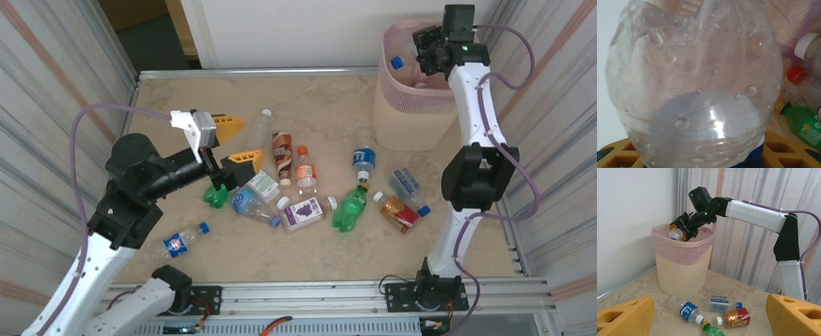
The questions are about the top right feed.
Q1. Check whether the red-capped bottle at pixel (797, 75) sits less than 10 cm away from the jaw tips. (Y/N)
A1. N

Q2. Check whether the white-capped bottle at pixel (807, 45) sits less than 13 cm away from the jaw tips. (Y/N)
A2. N

